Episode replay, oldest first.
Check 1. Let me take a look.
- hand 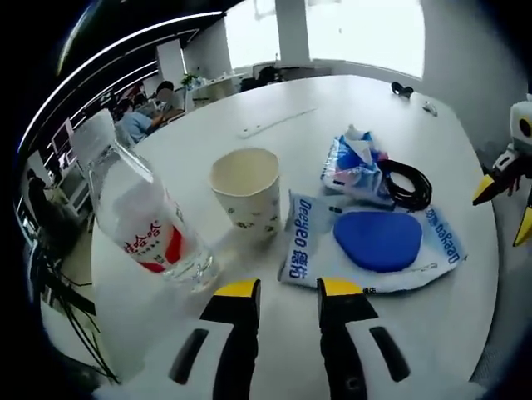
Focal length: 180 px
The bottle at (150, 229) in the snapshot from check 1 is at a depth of 8.3 cm.
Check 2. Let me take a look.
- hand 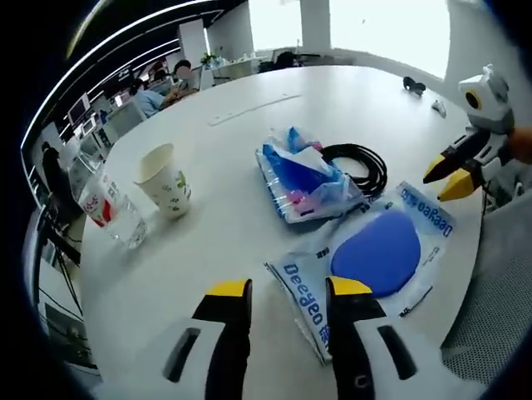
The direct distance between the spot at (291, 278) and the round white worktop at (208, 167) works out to 23.0 cm.
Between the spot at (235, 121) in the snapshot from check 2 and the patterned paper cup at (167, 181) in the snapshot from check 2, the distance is 28.1 cm.
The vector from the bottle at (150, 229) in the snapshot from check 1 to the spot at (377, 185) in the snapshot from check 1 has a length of 22.3 cm.
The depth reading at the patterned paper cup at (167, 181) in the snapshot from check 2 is 16.4 cm.
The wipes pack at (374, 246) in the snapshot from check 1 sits 15.9 cm from the camera.
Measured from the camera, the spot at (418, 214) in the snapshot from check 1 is 18.4 cm away.
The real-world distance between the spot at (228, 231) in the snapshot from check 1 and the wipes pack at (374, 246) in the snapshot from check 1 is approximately 16.6 cm.
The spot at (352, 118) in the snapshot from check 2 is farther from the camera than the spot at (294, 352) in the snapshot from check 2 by 24.4 cm.
